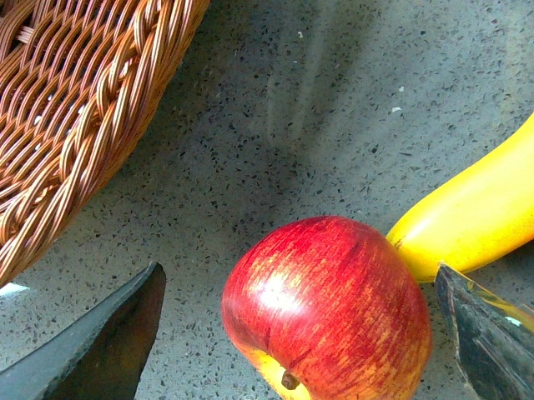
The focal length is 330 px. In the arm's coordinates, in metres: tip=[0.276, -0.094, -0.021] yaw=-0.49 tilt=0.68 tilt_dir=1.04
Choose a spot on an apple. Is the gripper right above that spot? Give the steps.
Apple: at (325, 308)
Going straight down, the gripper lands at: (295, 274)
Gap right in the image ~ 0.007 m
Gap up in the image ~ -0.009 m
Image right, in the arm's axes = (cos(yaw), sin(yaw)) = (cos(-0.49), sin(-0.49)) = (0.882, -0.471)
Image up, in the arm's axes = (-sin(yaw), cos(yaw)) = (0.471, 0.882)
Move = gap right * image right + gap up * image up = 0.007 * (0.882, -0.471) + (-0.009) * (0.471, 0.882) = (0.002, -0.011) m
Goal = tip + move = (0.276, -0.094) + (0.002, -0.011) = (0.278, -0.105) m
Distance to move = sqrt(0.002**2 + (-0.011)**2) = 0.011 m
Lined up (within 0.02 m)? 0.011 < 0.02, so yes
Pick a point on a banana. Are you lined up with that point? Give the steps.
Banana: at (476, 218)
Going straight down, the gripper lands at: (295, 274)
Gap right in the image ~ 0.075 m
Gap up in the image ~ 0.022 m
Image right, in the arm's axes = (cos(yaw), sin(yaw)) = (cos(-0.49), sin(-0.49)) = (0.882, -0.471)
Image up, in the arm's axes = (-sin(yaw), cos(yaw)) = (0.471, 0.882)
Move = gap right * image right + gap up * image up = 0.075 * (0.882, -0.471) + 0.022 * (0.471, 0.882) = (0.077, -0.016) m
Goal = tip + move = (0.276, -0.094) + (0.077, -0.016) = (0.353, -0.110) m
Distance to move = sqrt(0.077**2 + (-0.016)**2) = 0.079 m
Lined up (within 0.02 m)? 0.079 >= 0.02, so no
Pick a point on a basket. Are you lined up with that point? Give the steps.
Basket: at (88, 66)
Going straight down, the gripper lands at: (295, 274)
Gap right in the image ~ -0.098 m
Gap up in the image ~ 0.097 m
Image right, in the arm's axes = (cos(yaw), sin(yaw)) = (cos(-0.49), sin(-0.49)) = (0.882, -0.471)
Image up, in the arm's axes = (-sin(yaw), cos(yaw)) = (0.471, 0.882)
Move = gap right * image right + gap up * image up = -0.098 * (0.882, -0.471) + 0.097 * (0.471, 0.882) = (-0.041, 0.132) m
Goal = tip + move = (0.276, -0.094) + (-0.041, 0.132) = (0.235, 0.038) m
Distance to move = sqrt((-0.041)**2 + 0.132**2) = 0.138 m
Lined up (within 0.02 m)? 0.138 >= 0.02, so no
